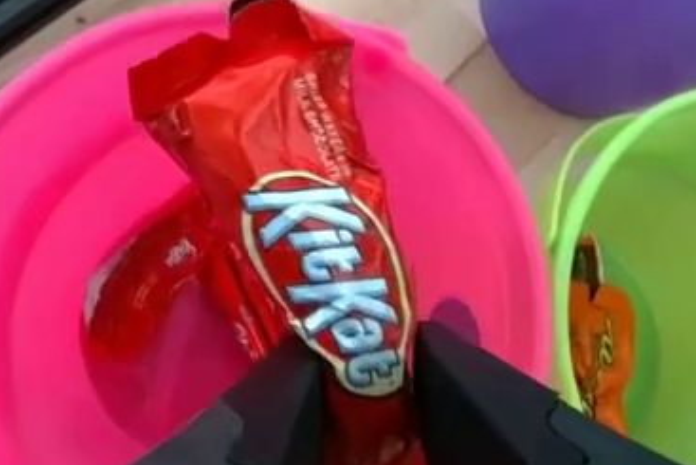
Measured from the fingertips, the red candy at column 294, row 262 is three centimetres away.
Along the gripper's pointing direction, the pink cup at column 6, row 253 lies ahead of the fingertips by five centimetres.
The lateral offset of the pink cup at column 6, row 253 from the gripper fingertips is nine centimetres to the left.
